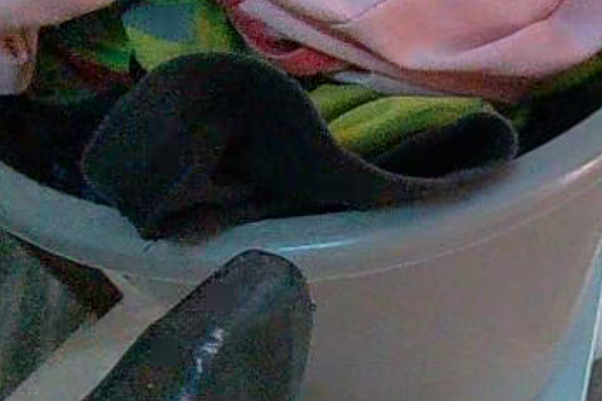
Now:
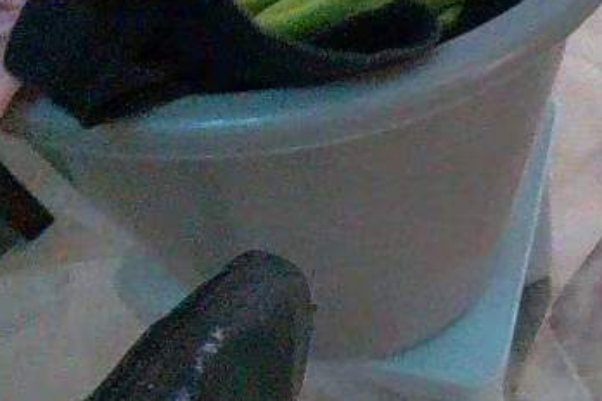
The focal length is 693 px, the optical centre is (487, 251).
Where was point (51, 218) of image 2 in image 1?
[119, 295]
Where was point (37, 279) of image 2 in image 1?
[105, 355]
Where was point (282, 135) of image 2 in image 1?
[352, 259]
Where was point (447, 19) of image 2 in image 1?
[517, 122]
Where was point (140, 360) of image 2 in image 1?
on the gripper
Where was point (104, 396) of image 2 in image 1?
on the gripper
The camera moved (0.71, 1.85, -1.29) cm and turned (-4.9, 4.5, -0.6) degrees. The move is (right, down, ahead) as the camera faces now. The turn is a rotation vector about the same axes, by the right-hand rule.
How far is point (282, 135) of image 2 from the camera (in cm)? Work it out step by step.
Match in image 1: (352, 259)
Lens distortion: small
Corrected for the turn = (352, 259) rotated by (4.9, -4.5, 0.6) degrees = (294, 197)
Disparity in y = 197 − 135 = 62 px
Pixels from centre = 197 − 251 = -54 px
Depth = (focal length × move down − pixels from centre × move ahead) ÷ disparity = (693 × 1.85 − (-54) × (-1.29)) ÷ 62 = (1282.05 − 69.66) ÷ 62 = 1212.39 ÷ 62 = 19.6 cm
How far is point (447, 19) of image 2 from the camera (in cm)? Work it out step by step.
Match in image 1: (517, 122)
Lens distortion: small
Corrected for the turn = (517, 122) rotated by (4.9, -4.5, 0.6) degrees = (464, 60)
Disparity in y = 60 − 19 = 41 px
Pixels from centre = 60 − 251 = -191 px
Depth = (focal length × move down − pixels from centre × move ahead) ÷ disparity = (693 × 1.85 − (-191) × (-1.29)) ÷ 41 = (1282.05 − 246.39) ÷ 41 = 1035.66 ÷ 41 = 25.3 cm
